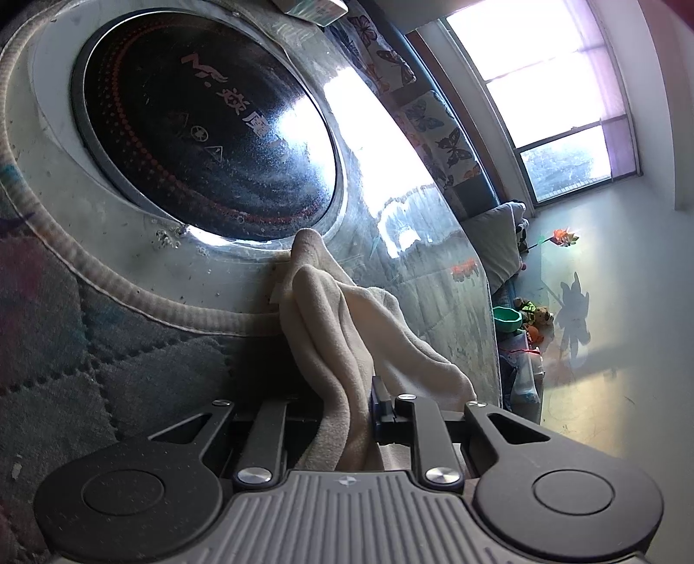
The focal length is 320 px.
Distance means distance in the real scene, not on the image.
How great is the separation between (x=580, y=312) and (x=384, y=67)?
2110 millimetres

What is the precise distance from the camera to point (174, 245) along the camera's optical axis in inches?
5.01

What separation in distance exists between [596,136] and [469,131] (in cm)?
147.7

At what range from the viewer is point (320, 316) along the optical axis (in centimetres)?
13.6

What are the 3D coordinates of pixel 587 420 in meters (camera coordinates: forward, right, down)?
(1.520, 1.500, 0.733)

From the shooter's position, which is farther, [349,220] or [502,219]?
[502,219]

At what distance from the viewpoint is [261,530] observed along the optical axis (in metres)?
0.043

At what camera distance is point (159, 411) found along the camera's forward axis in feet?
0.330

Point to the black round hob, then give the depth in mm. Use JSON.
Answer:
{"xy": [203, 129], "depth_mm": 156}

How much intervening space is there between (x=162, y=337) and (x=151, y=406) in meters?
0.028

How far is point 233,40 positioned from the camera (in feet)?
0.635

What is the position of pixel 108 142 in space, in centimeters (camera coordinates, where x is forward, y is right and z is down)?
(10.4, -11.3, -7.5)

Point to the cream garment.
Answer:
(342, 329)

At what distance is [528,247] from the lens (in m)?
2.544

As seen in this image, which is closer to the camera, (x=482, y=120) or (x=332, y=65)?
(x=332, y=65)

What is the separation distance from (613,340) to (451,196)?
60.28 inches

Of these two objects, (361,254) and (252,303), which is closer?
(252,303)

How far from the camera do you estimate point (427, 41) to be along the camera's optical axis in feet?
5.716

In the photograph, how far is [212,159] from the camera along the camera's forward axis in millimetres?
157
